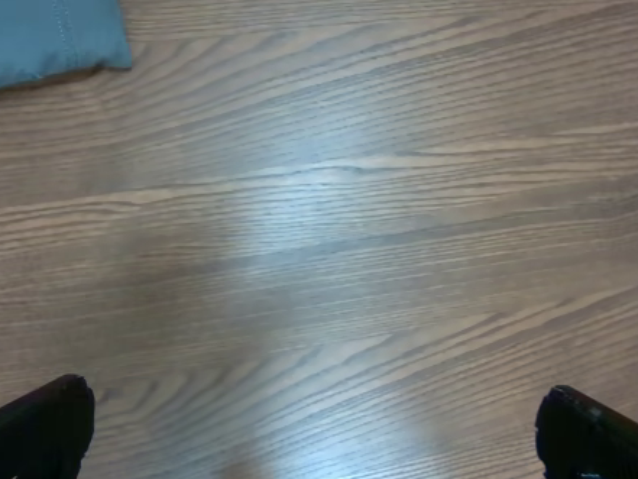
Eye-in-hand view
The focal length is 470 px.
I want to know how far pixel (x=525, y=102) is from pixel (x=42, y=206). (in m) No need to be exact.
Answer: 0.45 meters.
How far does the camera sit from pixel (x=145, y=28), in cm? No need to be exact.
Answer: 40 centimeters.
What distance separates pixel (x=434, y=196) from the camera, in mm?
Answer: 439 millimeters.
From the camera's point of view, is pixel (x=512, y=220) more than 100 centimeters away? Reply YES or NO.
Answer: NO.
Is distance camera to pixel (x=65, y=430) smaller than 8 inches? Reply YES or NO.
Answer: YES.
